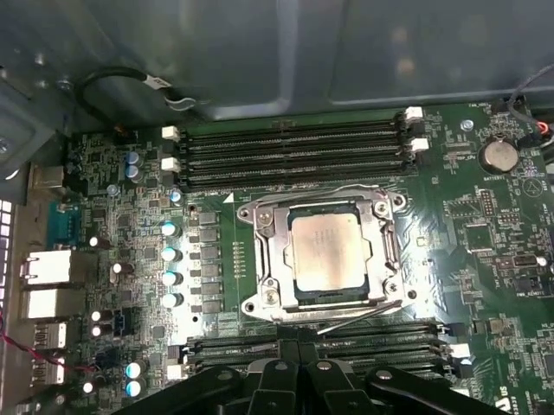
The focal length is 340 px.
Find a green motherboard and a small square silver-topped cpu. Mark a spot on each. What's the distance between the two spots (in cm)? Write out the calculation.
Green motherboard: at (472, 225), depth ≈ 20.8 cm
Small square silver-topped cpu: at (327, 242), depth ≈ 20.0 cm
Offset across the image ≈ 9.1 cm
Depth offset = 20.8 - 20.0 = 0.8 cm
Distance = √(offset across the image² + depth offset²) = √(9.1² + 0.8²) = 9.1 cm
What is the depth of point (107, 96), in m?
0.189
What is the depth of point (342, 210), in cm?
20.8
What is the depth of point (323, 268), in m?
0.197
